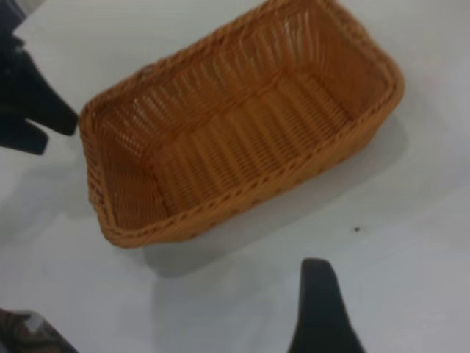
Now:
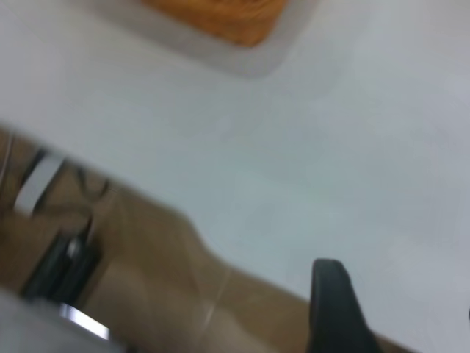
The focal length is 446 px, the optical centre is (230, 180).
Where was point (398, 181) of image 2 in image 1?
out of view
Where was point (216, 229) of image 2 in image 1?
out of view
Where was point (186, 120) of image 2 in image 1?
out of view
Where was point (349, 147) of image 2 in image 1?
out of view
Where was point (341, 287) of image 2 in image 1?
on the gripper
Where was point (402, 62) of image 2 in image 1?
out of view
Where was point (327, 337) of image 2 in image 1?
on the gripper
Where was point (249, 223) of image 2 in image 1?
out of view
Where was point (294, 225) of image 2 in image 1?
out of view
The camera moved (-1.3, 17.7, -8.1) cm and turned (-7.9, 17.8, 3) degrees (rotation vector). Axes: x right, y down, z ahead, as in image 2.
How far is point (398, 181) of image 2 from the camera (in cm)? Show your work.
In image 1: out of view, so can't triangulate
Depth ≈ 42.3 cm
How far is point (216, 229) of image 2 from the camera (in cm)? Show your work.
In image 1: out of view, so can't triangulate
Depth ≈ 41.6 cm
